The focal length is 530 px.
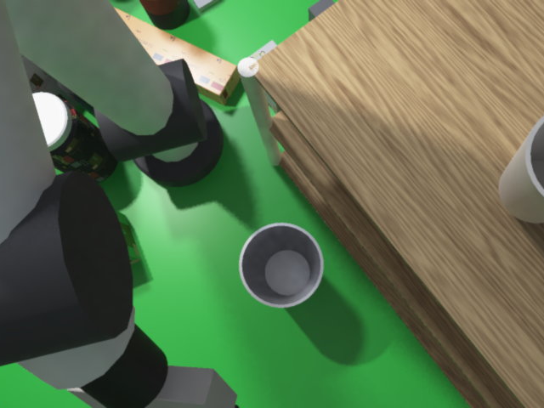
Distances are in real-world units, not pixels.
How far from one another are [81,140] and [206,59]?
201mm

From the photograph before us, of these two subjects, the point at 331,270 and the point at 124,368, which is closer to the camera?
the point at 124,368

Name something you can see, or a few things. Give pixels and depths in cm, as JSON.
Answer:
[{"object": "jar", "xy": [73, 138], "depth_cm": 58.7}, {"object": "cup", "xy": [280, 265], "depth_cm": 66.4}]

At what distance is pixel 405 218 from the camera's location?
40.0 centimetres

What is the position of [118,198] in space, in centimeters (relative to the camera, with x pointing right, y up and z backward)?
(-20.6, 0.7, -70.6)

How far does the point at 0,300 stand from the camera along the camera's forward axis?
24.5 cm

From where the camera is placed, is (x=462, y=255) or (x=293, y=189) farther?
(x=293, y=189)

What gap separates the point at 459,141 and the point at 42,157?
0.974ft

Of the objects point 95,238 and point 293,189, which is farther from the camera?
point 293,189

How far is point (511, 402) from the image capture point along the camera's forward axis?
487mm

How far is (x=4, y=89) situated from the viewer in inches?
9.18

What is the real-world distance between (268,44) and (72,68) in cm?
33.8

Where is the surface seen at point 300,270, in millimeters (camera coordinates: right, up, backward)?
(35, -83, -661)

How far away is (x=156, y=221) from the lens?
0.695m

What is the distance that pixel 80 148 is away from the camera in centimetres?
60.8

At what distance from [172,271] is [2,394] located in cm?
26.6

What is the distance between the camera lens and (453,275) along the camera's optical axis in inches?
15.28

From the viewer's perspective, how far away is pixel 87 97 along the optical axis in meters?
0.437
